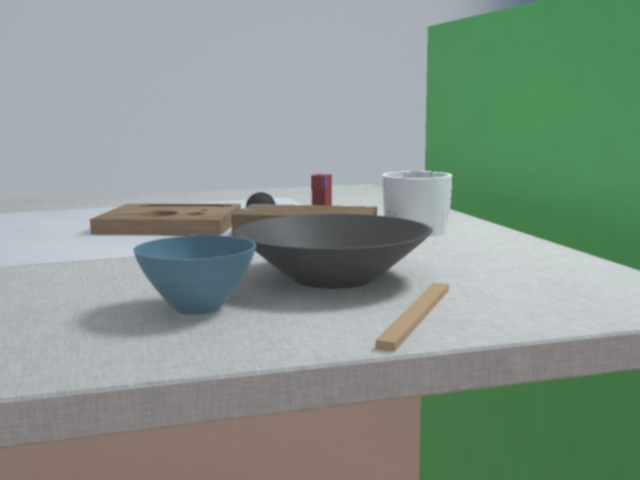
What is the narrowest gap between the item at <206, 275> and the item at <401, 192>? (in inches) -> 11.7 inches.
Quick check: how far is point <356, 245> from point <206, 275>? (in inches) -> 8.5 inches.
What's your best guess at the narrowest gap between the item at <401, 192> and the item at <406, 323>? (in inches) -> 9.2 inches.
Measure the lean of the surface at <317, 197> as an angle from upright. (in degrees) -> 0 deg.
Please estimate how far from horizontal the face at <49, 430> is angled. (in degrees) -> 90 deg.
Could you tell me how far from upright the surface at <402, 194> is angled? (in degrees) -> 2 deg.
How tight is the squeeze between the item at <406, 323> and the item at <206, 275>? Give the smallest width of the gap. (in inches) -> 4.7 inches.
